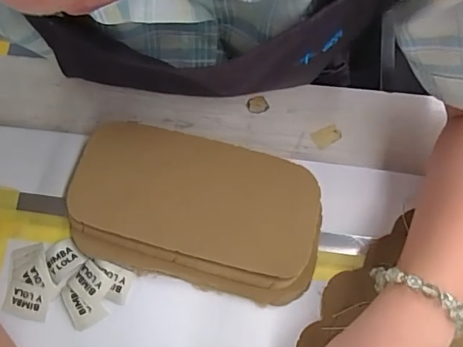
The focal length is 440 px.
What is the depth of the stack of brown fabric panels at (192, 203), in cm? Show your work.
Edge pixels: (68, 183), (318, 251)
Actual size ~ 20.8 cm
Size in the image = sqrt((318 - 68)**2 + (251 - 183)**2) = 259 px
Depth = focal length * actual size / size in the image = 440 * 20.8 / 259 = 35.3 cm
